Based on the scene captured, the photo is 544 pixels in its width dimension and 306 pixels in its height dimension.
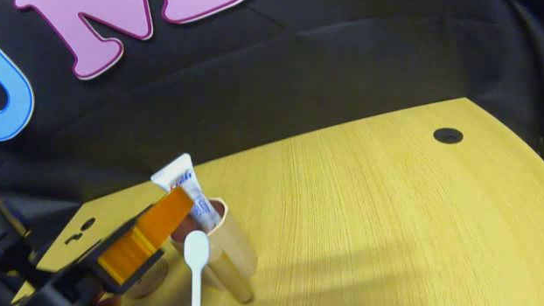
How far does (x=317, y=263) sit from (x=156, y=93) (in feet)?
1.35

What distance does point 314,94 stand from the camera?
492 mm

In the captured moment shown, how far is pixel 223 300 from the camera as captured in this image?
10.84 inches

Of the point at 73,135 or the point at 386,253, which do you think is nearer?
the point at 386,253

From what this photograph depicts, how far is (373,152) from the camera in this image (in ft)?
1.41

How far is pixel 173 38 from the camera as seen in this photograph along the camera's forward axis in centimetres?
41.1

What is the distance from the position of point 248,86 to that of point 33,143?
0.54 metres

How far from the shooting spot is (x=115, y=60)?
1.373 ft

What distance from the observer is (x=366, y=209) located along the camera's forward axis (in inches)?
13.09

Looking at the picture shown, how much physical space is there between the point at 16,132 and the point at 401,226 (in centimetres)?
79.3

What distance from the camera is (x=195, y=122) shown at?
524mm

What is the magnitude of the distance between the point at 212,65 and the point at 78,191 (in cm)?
55.1

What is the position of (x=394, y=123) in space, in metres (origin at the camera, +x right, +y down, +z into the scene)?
(0.227, -0.070, 0.476)

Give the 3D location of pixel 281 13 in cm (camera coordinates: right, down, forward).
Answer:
(3.3, -25.3, 39.8)

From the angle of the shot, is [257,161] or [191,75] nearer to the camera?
[191,75]

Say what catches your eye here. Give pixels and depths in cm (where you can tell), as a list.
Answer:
- desktop (374,236): 29.0 cm
- toothbrush (197,280)

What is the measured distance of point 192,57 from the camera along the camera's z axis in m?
0.44

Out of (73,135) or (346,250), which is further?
(73,135)
